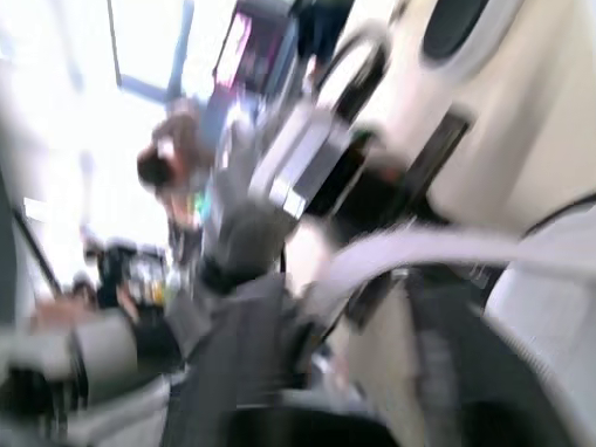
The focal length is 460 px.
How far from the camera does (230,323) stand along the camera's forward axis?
0.266 feet

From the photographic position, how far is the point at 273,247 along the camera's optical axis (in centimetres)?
32.1

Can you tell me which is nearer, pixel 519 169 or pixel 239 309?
pixel 239 309

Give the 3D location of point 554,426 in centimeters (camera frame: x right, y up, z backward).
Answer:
(3.8, -3.0, -6.4)

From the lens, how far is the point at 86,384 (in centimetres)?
31.4

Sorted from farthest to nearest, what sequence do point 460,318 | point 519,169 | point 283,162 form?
point 519,169, point 283,162, point 460,318

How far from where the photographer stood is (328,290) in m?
0.09

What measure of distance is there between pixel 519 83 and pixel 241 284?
0.745 feet

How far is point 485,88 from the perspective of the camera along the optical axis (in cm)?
30.4

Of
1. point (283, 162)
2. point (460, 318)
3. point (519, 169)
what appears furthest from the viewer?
point (519, 169)

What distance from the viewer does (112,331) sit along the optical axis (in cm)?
34.3

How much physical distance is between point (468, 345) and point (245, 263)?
0.26m

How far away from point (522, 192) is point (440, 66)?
139 mm

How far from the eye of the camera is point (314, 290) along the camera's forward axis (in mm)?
93

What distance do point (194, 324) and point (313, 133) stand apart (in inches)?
9.08

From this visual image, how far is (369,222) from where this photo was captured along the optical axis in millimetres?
221

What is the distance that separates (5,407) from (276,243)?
0.658ft

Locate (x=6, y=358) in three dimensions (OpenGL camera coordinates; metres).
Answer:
(-0.193, -0.090, -0.301)

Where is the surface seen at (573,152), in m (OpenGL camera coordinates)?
(0.133, 0.034, -0.217)

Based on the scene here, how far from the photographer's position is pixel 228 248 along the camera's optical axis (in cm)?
31.1

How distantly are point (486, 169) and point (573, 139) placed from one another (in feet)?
0.20

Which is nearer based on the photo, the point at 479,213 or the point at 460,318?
the point at 460,318
